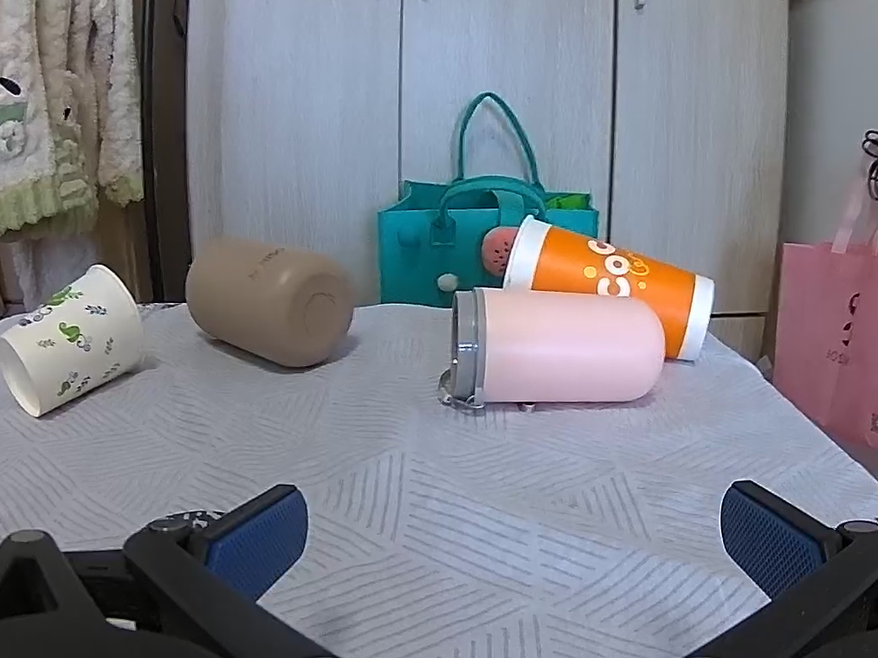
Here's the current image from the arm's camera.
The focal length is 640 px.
- Which way does the white leaf-print cup near <81, 339> travel if it's shoved outward, away from the photo's middle, right or left?
- Left
- If only the right half of the picture were blacked out, would the pink bag near <851, 363> be mostly blacked out too?
- Yes
- Spin the picture half a turn in its own plane. Which side of the beige tumbler near <284, 304> is the white leaf-print cup near <81, 339> on then, left or right?
- Right
- Working leftmost-first in the camera view, which should be grasped before the other, the orange cup near <548, 257> or the beige tumbler near <284, 304>?
- The beige tumbler
